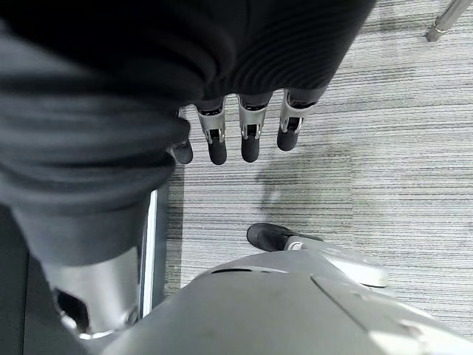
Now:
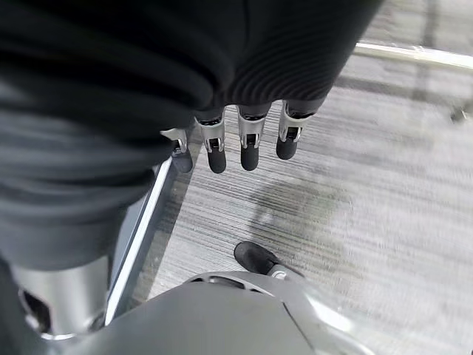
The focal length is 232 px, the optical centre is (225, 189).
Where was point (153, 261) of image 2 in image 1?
[173, 270]
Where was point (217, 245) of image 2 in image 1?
[229, 236]
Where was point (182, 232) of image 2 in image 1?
[192, 234]
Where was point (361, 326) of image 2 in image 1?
[392, 270]
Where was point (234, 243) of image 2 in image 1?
[245, 229]
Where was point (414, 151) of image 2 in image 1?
[396, 82]
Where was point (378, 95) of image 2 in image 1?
hidden
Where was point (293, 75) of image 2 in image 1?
on the gripper
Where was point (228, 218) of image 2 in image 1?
[232, 207]
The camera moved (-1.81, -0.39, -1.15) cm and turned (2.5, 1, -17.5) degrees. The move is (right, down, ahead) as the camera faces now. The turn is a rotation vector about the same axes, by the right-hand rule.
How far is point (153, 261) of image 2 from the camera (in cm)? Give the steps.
Match in image 1: (173, 270)
Lens distortion: small
Without the rotation = (173, 270) rotated by (-2.5, -1, 17.5) degrees = (144, 261)
Disparity in x = 144 - 153 = -9 px, too small to triangulate
Estimated depth ≈ 58.2 cm
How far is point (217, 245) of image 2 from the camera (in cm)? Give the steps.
Match in image 1: (229, 236)
Lens distortion: small
Without the rotation = (229, 236) rotated by (-2.5, -1, 17.5) degrees = (209, 245)
Disparity in x = 209 - 217 = -8 px, too small to triangulate
Estimated depth ≈ 56.7 cm
